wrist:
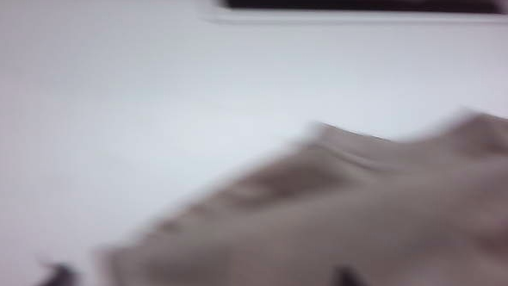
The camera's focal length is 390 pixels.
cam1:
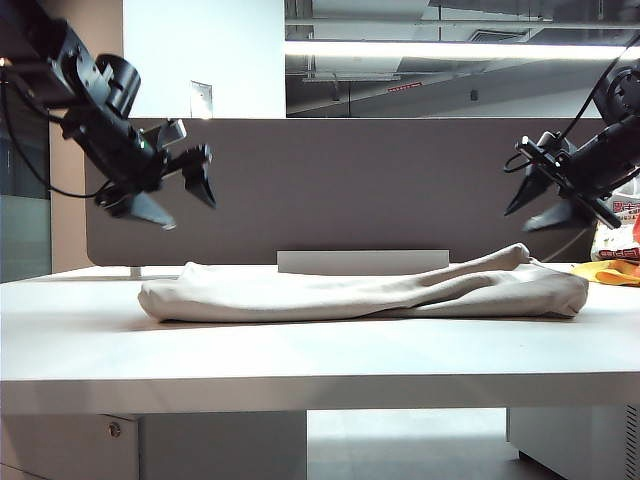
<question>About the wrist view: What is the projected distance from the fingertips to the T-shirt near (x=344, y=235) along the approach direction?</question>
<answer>0.117 m</answer>
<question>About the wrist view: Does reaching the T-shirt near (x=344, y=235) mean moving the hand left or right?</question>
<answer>right</answer>
